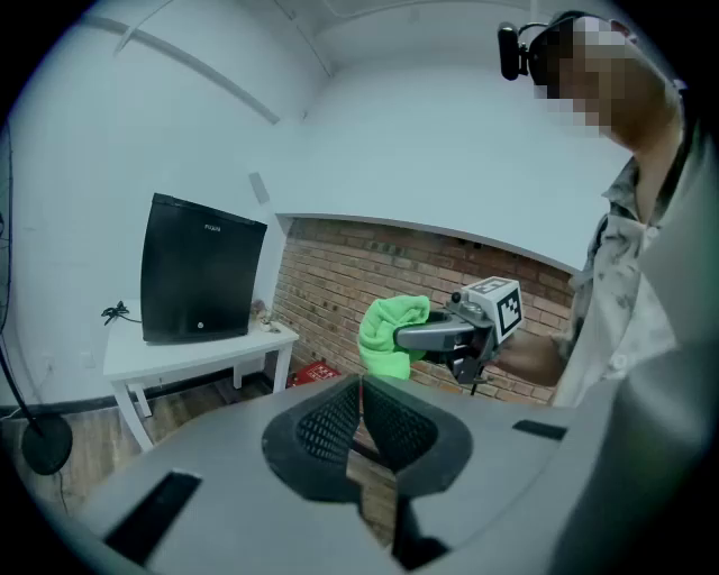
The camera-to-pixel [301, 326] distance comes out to 115.2 centimetres.
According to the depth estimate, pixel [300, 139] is 110.5 centimetres from the camera.
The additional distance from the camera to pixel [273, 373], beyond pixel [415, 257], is 40.0 centimetres.
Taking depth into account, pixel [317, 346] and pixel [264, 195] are 113.8 centimetres apart.
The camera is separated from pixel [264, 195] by 105.2 centimetres.
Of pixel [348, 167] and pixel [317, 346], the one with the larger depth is pixel [317, 346].
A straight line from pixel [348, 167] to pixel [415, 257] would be 64.2 centimetres long.
